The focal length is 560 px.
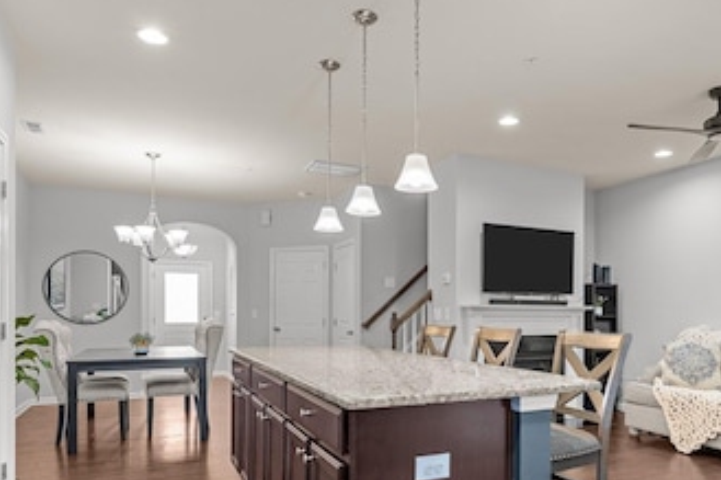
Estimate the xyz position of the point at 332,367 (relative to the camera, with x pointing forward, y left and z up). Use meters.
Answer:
(2.46, 0.11, -0.57)

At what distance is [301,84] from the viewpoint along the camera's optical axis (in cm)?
415

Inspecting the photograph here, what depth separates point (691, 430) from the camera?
4036 millimetres

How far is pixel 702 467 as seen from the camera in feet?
12.0

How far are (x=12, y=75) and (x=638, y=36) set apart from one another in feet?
11.9

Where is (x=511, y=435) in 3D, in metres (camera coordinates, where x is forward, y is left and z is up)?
(1.80, -0.52, -0.66)

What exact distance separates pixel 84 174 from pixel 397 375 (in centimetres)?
597

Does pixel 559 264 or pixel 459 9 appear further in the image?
pixel 559 264

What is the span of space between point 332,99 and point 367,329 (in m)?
3.52

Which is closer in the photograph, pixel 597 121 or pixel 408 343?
pixel 597 121

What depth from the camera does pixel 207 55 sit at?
3.77 meters

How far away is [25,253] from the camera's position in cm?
738

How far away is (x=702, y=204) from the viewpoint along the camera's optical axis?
5532mm

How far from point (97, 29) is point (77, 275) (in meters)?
4.98

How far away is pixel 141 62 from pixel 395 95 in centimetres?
166

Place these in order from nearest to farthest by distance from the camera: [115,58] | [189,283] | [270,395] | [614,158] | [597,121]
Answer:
[270,395]
[115,58]
[597,121]
[614,158]
[189,283]

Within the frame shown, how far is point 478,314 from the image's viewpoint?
17.7ft

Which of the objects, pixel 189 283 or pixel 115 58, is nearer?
pixel 115 58

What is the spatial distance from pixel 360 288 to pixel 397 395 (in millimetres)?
5611

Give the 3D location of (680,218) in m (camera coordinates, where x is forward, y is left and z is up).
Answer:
(5.77, -3.46, 0.23)

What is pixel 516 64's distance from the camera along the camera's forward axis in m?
3.64

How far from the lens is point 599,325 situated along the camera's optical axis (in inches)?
253

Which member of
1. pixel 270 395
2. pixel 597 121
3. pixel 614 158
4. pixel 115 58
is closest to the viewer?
pixel 270 395
